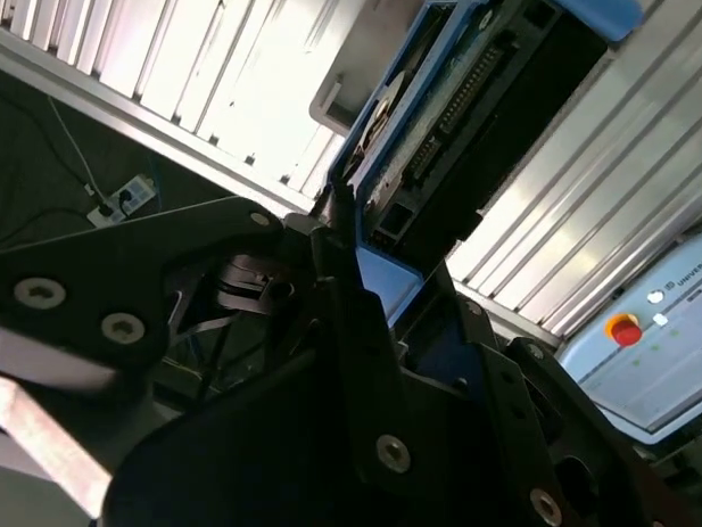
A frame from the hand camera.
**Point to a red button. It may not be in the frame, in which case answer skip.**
624,329

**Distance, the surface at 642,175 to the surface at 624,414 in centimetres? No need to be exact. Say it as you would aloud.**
Thirty-three centimetres

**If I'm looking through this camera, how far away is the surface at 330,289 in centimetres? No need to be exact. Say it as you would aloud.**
Nine centimetres

